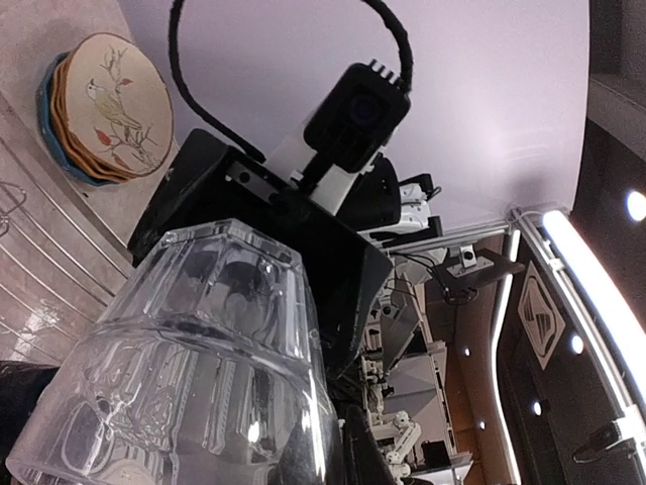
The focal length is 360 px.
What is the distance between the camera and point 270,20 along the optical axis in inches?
22.24

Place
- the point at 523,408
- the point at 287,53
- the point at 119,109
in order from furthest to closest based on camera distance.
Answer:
the point at 523,408, the point at 287,53, the point at 119,109

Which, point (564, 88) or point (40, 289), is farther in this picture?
point (564, 88)

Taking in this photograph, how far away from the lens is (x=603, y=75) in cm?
188.2

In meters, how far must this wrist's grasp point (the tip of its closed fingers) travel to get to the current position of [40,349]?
0.336

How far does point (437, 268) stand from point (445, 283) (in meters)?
0.085

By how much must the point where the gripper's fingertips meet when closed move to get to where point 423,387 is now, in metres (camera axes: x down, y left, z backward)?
(1.489, -1.059, -3.411)

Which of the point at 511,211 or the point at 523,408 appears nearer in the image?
the point at 511,211

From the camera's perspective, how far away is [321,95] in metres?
0.669

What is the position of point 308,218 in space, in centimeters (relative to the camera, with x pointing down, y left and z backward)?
(-1.2, 0.8, -17.4)

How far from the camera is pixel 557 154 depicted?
29.52 inches

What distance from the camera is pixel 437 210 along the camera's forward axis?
2.822ft

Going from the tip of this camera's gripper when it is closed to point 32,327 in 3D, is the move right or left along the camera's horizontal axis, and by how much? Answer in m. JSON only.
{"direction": "left", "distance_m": 0.288}

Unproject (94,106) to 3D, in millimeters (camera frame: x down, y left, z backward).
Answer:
(-163, 274, -343)

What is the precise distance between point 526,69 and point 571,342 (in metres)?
3.576

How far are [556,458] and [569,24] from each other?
4.877 m

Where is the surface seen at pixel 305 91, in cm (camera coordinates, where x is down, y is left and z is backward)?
(-29.8, 3.7, -66.0)

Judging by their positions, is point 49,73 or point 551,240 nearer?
point 49,73

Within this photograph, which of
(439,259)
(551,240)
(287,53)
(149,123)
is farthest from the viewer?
(439,259)

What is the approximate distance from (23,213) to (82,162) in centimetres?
9.1

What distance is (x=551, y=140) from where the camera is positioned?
72.7cm

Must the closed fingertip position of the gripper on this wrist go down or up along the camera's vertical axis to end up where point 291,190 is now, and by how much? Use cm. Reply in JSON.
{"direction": "up", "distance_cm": 7.6}

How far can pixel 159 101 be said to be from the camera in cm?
45.3

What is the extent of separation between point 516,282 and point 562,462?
2.463 meters

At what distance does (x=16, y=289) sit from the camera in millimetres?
252

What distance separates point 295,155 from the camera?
187mm

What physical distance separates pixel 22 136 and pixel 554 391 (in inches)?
192.17
